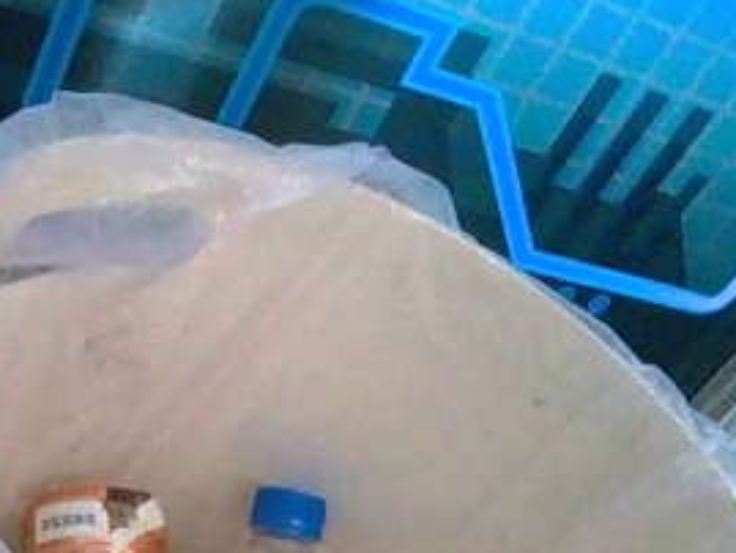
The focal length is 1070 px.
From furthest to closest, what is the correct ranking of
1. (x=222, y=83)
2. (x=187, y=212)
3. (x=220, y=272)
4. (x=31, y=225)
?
(x=222, y=83)
(x=220, y=272)
(x=187, y=212)
(x=31, y=225)

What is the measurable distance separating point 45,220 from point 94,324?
6.7cm

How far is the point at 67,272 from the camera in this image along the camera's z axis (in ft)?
1.133

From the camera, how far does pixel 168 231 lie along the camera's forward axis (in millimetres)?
359

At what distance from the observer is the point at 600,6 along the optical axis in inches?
27.11

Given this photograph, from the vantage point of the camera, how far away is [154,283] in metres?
0.379

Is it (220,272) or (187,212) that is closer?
(187,212)

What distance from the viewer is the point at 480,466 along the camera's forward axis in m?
0.410

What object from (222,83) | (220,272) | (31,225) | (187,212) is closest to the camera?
(31,225)

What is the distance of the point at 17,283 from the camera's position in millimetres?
329

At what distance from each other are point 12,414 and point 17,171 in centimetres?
11.8

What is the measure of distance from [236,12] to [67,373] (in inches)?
11.48

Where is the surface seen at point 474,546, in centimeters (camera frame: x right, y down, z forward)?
(3.9, 10.1, 40.9)

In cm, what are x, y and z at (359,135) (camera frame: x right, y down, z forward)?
(-0.7, -8.9, 68.8)

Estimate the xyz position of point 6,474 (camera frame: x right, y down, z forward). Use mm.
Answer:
(-135, 74, 382)

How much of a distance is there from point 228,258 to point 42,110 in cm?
11.1

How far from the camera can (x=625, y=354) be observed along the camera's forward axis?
1.257ft

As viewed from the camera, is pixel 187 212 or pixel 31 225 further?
pixel 187 212

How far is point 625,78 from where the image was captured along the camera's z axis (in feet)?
2.404

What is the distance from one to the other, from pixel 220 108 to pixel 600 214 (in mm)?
310

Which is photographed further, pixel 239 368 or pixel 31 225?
pixel 239 368

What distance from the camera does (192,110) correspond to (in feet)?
2.072

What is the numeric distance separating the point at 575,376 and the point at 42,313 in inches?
7.35
